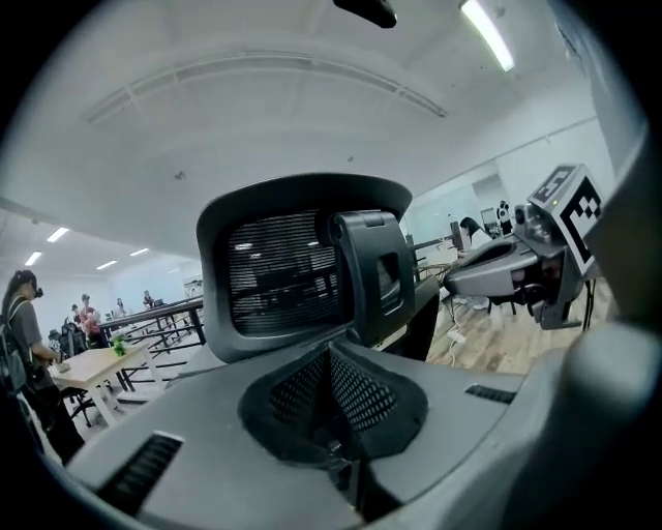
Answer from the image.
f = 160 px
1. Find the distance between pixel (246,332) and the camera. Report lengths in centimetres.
Close to 17 centimetres.
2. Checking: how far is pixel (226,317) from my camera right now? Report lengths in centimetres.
16 centimetres.
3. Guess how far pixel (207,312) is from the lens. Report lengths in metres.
It's 0.16 metres away.
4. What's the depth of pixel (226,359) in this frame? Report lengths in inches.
The depth is 6 inches.
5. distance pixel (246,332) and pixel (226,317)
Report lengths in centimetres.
About 3 centimetres, straight-line.
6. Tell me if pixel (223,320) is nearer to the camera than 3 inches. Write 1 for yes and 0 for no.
0
